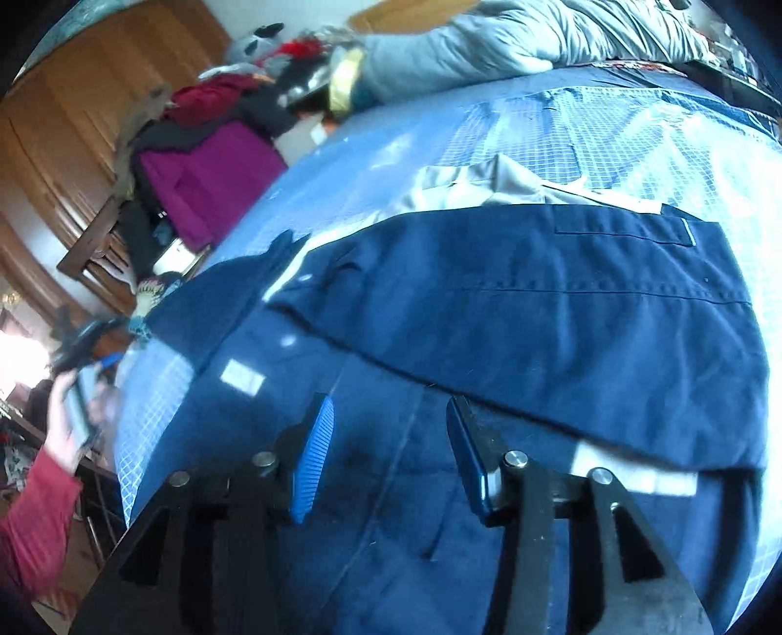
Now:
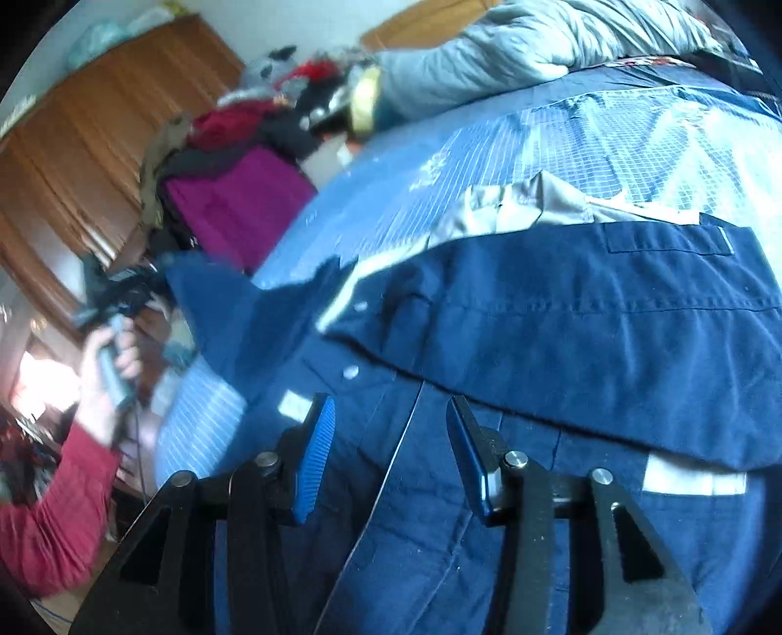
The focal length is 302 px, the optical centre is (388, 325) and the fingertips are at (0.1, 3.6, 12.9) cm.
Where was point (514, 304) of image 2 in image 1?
[448, 280]
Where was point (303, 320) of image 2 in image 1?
[252, 291]
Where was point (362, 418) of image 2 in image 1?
[292, 385]
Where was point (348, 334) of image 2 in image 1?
[289, 304]
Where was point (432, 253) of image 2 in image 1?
[374, 228]
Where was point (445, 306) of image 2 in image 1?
[380, 279]
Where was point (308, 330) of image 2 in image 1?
[256, 301]
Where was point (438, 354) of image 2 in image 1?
[368, 326]
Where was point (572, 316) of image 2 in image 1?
[506, 294]
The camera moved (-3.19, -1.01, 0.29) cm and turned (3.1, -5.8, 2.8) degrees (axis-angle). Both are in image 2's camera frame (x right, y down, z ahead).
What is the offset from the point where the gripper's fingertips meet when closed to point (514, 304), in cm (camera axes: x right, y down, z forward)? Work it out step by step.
Same point in image 1: (448, 280)
Lens distortion: too large to triangulate
Estimated depth ≈ 23.1 cm
Right of the camera ≈ 10.2 cm
Down from the camera ≈ -1.7 cm
From the fingertips = (right, down, depth) − fingertips = (10.2, -1.7, 23.1) − (0.1, 3.6, 12.9) = (10.1, -5.3, 10.2) cm
Would closing now pinch that exact spot? no
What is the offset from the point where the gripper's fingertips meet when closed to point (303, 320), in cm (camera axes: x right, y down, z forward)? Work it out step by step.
Same point in image 1: (252, 291)
Lens distortion: too large to triangulate
Estimated depth ≈ 37.3 cm
Right of the camera ≈ -10.8 cm
Down from the camera ≈ -0.6 cm
From the fingertips = (right, down, depth) − fingertips = (-10.8, -0.6, 37.3) − (0.1, 3.6, 12.9) = (-10.9, -4.2, 24.4) cm
Would closing now pinch that exact spot? no
